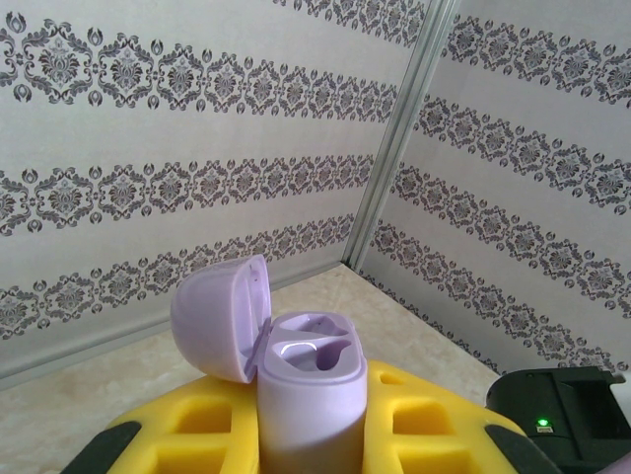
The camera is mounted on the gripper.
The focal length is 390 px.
How far away does the surface at (436, 104) sit from the point where this was shot? -> 0.713m
How far away does the purple charging case @ (310, 395) sit from the point where this was shot? -> 0.062m
How far away does the surface at (246, 41) sit from the point where this was shot? -> 0.465m
How far away does the surface at (18, 359) sit from the point where this was shot? -> 0.455m
How far away does the surface at (291, 60) sit from the point where this was shot? -> 0.524m
How far away does the surface at (296, 344) sit from the point where this was shot? -> 0.076m
Which of the surface at (388, 133) and the surface at (319, 351) is the camera farther from? -> the surface at (388, 133)
